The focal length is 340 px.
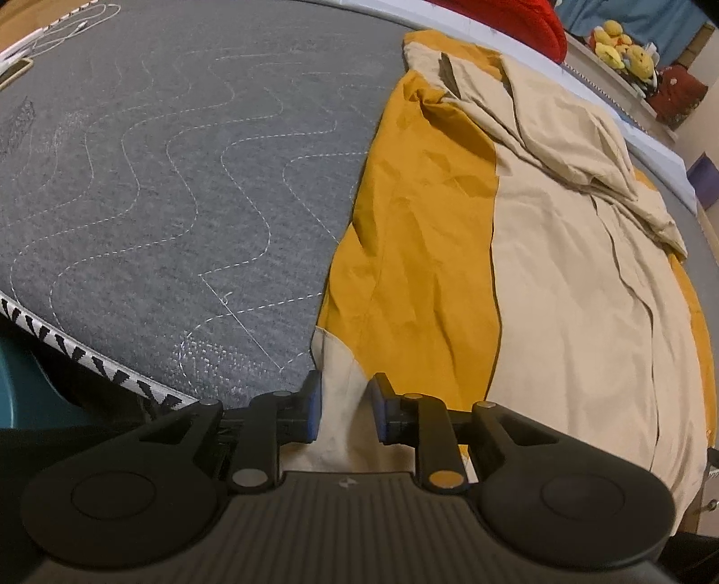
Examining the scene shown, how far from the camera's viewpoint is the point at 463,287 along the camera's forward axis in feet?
0.683

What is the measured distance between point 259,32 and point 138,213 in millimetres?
365

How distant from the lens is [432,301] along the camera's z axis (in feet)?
0.654

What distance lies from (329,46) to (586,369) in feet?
1.581

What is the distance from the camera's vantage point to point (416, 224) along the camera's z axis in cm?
21.9

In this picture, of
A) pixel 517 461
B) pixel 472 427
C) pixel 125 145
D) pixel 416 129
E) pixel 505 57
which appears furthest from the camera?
pixel 505 57

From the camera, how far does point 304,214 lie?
21.5 centimetres

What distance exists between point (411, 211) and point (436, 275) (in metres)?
0.051

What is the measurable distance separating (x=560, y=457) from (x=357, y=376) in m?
0.113

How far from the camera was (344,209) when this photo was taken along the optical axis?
0.738ft

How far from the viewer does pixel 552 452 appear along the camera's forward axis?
0.201 feet

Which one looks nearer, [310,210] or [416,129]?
[310,210]

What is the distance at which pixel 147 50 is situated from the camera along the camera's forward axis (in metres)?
0.283

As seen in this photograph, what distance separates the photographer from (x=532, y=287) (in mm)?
231

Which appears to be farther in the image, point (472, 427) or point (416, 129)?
point (416, 129)

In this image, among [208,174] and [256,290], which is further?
[208,174]

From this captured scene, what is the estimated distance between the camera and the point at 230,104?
10.00 inches

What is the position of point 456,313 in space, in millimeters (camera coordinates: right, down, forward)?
(64, 8, 197)

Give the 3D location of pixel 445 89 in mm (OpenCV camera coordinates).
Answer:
(115, -260, 340)

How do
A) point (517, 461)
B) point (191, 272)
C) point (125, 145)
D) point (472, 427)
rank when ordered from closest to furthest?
point (517, 461), point (472, 427), point (191, 272), point (125, 145)

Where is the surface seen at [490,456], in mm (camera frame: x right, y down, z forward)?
(35, 40, 73)

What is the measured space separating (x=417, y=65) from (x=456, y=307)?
0.372 metres

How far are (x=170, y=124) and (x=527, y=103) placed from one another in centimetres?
46.2
